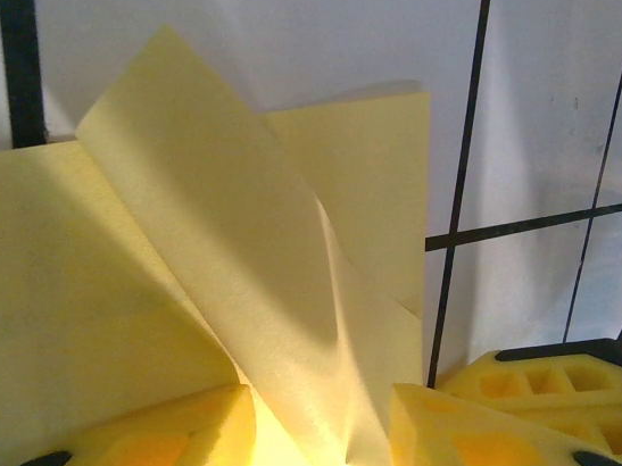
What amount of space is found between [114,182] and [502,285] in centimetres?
12.9

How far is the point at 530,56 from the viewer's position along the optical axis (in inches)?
5.11

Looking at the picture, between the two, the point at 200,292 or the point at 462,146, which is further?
the point at 462,146

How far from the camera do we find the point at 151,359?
0.077m

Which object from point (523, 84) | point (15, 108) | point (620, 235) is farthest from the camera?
point (620, 235)

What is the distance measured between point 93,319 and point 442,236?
0.292ft

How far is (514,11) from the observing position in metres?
0.120

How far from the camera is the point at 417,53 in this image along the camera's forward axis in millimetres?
101

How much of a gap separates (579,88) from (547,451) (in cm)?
13.4

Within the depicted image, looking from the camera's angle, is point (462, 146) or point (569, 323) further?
point (569, 323)

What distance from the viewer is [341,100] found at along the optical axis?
90mm

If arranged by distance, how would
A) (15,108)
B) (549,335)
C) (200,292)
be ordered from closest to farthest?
(15,108), (200,292), (549,335)

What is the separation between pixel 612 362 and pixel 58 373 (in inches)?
5.59

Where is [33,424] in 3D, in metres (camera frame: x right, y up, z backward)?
(-0.042, -0.029, -0.067)

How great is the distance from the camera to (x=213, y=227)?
0.251 ft

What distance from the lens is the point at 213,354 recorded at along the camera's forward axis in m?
0.084

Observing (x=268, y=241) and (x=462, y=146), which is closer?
(x=268, y=241)

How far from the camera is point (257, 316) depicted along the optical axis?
85 millimetres

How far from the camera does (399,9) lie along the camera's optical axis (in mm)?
94

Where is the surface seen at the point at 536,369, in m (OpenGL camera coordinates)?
(0.067, -0.041, -0.132)

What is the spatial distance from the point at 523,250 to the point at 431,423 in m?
0.103

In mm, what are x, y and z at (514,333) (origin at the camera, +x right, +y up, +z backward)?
(76, -38, -167)

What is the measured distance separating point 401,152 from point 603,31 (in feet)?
0.351
